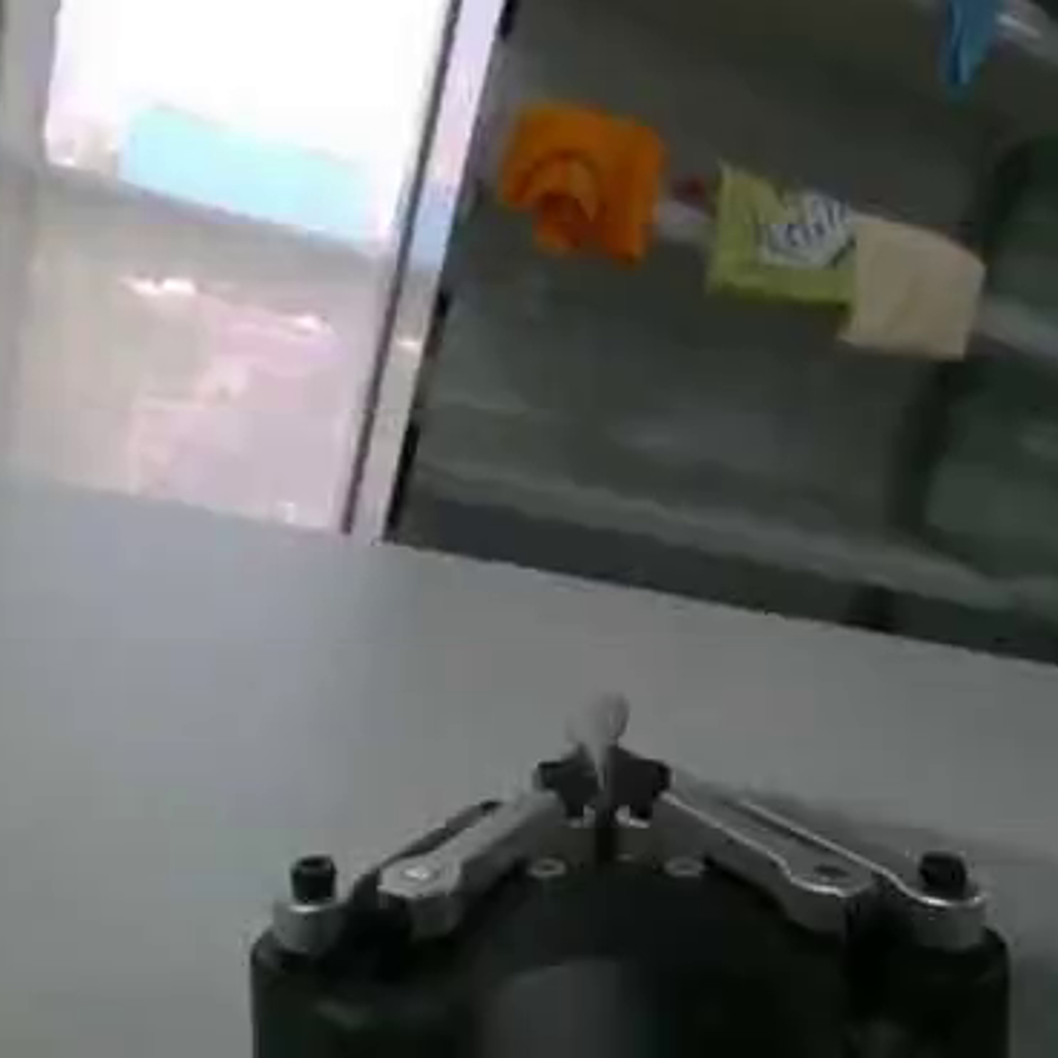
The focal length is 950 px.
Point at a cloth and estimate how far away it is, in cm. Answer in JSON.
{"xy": [585, 159], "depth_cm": 105.1}
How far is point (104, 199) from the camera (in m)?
1.514
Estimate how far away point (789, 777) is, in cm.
42.3
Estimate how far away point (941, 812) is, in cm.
42.9
